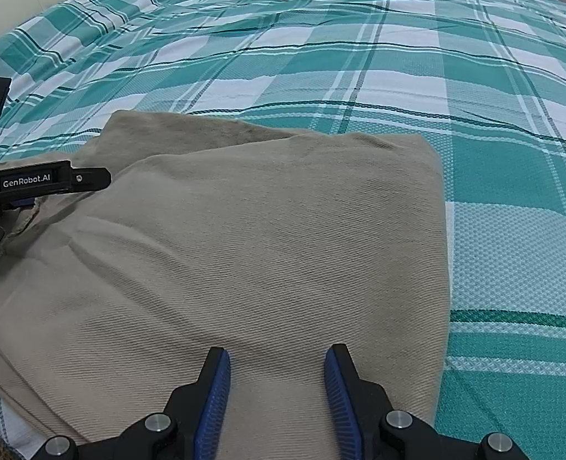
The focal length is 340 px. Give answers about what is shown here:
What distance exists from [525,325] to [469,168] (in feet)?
0.366

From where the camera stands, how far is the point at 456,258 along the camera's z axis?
0.477 feet

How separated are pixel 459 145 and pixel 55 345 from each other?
0.269 m

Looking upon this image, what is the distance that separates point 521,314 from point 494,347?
2.2 centimetres

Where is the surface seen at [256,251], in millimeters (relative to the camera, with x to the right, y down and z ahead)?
(-11, 9, 145)

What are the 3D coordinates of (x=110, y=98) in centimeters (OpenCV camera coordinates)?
(-24.6, -19.7, 42.4)

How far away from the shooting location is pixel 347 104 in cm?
26.5

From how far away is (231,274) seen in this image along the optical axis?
0.140 m

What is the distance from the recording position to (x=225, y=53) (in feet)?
1.390

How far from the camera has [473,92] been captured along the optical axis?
25.9 centimetres

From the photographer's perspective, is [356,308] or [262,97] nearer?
[356,308]

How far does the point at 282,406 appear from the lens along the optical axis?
0.328 ft

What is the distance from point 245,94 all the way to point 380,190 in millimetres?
220

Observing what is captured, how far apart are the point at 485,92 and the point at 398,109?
9.9cm

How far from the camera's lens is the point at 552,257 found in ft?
0.437

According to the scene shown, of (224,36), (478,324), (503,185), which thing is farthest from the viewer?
(224,36)

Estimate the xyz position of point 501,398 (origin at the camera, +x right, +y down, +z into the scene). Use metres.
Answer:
(0.082, 0.060, 0.096)

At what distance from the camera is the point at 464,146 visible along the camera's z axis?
0.681 feet

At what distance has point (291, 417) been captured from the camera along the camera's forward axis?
0.316ft

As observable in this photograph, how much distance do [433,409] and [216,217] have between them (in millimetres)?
126

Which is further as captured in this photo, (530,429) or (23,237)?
(23,237)

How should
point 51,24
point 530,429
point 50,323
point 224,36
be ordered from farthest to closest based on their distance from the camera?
point 51,24 > point 224,36 > point 50,323 > point 530,429

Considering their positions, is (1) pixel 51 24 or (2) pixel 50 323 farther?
(1) pixel 51 24
